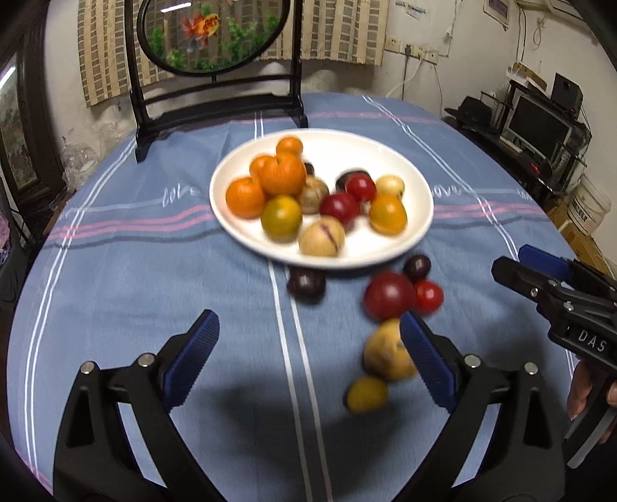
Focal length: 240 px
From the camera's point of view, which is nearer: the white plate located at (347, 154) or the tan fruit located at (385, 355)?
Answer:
the tan fruit
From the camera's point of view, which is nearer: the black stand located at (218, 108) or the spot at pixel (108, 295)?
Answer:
the spot at pixel (108, 295)
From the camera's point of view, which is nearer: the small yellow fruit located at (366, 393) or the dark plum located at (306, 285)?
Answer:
the small yellow fruit
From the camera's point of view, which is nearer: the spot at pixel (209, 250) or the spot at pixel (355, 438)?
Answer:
the spot at pixel (355, 438)
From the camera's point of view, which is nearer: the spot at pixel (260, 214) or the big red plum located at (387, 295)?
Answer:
the big red plum located at (387, 295)
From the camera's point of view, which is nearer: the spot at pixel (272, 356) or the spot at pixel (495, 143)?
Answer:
the spot at pixel (272, 356)
